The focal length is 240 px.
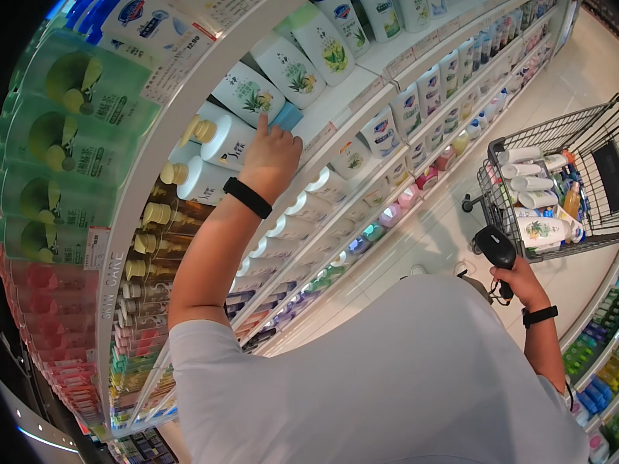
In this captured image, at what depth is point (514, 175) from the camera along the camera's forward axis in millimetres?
491

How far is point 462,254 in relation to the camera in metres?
1.117

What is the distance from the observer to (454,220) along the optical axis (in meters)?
1.140

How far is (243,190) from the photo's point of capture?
314 millimetres

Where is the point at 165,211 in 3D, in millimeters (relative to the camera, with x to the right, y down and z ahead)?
(-250, -38, 357)

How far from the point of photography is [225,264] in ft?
0.958

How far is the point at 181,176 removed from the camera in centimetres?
33.3

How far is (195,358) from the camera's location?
0.212 metres

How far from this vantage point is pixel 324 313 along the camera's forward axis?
6.515 ft

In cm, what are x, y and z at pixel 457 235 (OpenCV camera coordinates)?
(80.6, 1.0, 112.0)

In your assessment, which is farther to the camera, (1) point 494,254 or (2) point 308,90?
(2) point 308,90

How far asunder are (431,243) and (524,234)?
75.2 cm

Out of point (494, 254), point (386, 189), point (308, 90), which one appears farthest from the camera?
point (386, 189)

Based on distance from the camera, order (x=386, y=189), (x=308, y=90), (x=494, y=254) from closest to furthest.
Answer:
(x=494, y=254) → (x=308, y=90) → (x=386, y=189)

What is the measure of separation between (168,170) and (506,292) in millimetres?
672

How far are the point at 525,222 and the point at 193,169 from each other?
0.812 meters

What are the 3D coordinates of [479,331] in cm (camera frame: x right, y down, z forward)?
(20.5, 12.2, 21.7)

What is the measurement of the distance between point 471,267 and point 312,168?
1113 mm

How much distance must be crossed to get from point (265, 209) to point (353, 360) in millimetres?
226

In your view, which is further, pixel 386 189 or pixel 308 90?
pixel 386 189

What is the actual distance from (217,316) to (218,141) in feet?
0.825

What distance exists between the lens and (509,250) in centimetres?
32.9
